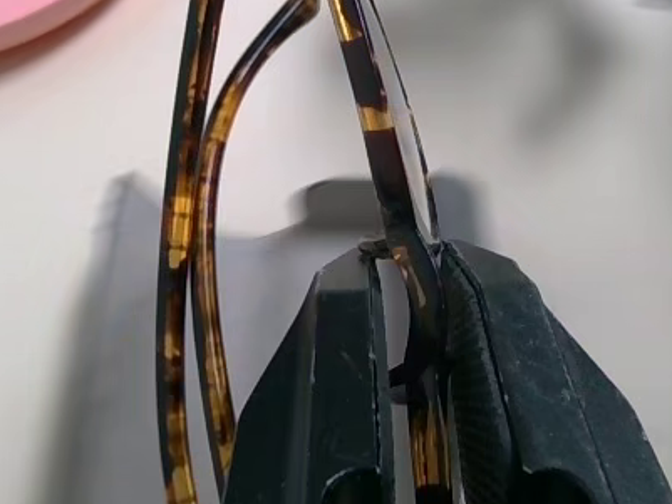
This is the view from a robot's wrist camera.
> Estimate the camera's range to the spot at pixel (496,193). I need it in mm.
~224 mm.
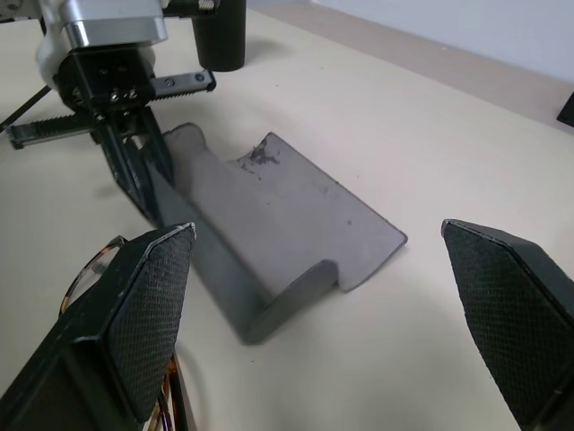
> Estimate the camera's range to the spot at pixel (139,31). I need it in mm.
~179 mm.
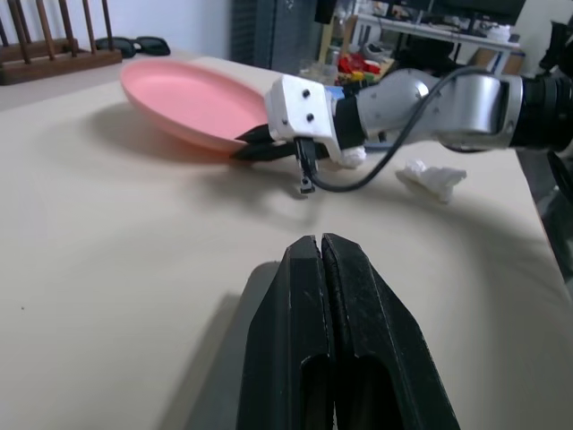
> Estimate the camera's range to the spot at pixel (476,285). I need it in mm.
~270 mm.
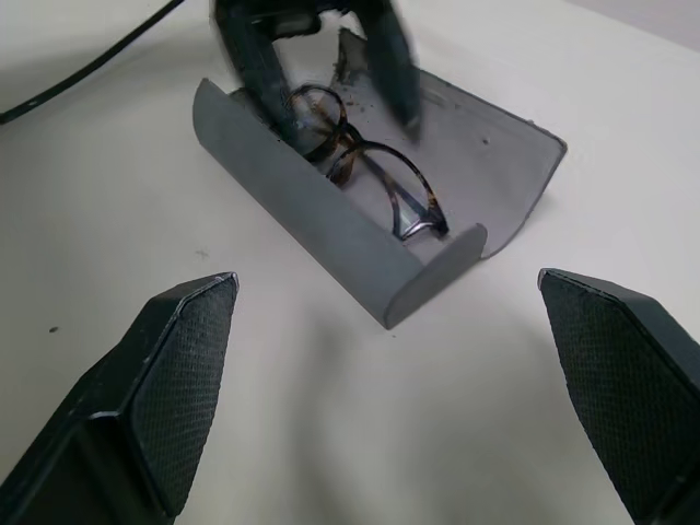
> Estimate the camera's range to the spot at pixel (451,272). I need it in mm.
~178 mm.
